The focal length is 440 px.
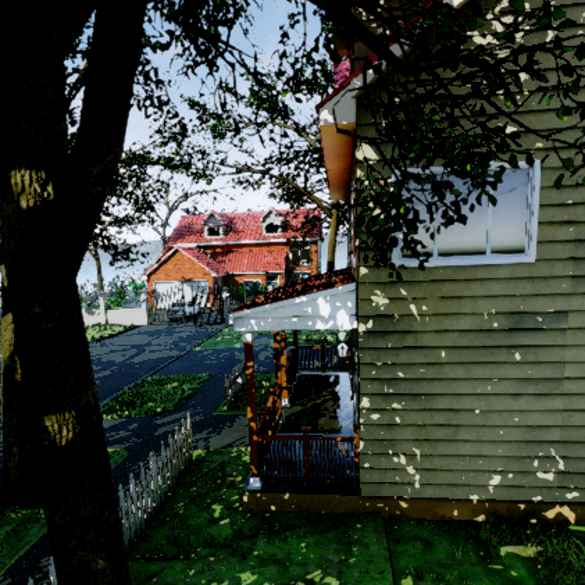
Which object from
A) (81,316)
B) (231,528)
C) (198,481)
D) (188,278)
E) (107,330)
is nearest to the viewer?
(81,316)

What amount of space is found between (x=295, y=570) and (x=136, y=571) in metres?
2.29

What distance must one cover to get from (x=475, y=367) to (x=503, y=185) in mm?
2659

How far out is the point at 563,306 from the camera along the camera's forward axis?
655 centimetres

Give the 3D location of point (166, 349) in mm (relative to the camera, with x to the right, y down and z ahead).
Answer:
(-6731, 3101, 23272)

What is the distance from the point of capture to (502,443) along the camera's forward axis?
679 cm

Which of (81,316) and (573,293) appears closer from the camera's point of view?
(81,316)

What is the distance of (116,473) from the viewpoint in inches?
358

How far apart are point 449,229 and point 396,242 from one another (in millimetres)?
1657

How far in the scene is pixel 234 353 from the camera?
21017 mm

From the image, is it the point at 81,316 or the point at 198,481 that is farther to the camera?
the point at 198,481

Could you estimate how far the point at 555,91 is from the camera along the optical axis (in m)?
6.39

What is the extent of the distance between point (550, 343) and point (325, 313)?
3.33 m

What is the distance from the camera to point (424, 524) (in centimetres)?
680

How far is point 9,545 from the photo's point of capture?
6735 mm

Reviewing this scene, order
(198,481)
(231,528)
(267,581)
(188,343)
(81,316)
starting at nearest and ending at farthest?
(81,316) → (267,581) → (231,528) → (198,481) → (188,343)

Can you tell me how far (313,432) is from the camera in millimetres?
9788

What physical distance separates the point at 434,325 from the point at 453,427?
165cm

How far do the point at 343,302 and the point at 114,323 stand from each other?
3017cm

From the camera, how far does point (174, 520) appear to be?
7.23 metres

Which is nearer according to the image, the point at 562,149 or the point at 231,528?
the point at 562,149

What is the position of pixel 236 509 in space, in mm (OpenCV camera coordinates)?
(-976, 3819, 7438)

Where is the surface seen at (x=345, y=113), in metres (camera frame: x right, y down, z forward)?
(0.72, -2.42, 6.40)
